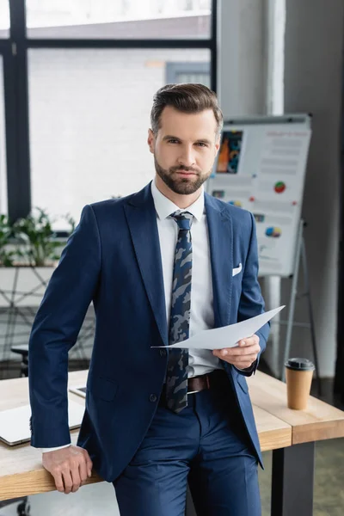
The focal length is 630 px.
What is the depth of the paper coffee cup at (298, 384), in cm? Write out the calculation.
Edge pixels: (299, 358), (299, 410)
Physical span ≈ 13.8 cm
Span in the image = 410 - 358 = 52 px
Distance from the camera = focal length · physical span / span in the image = 630 · 13.8 / 52 = 167.2 cm
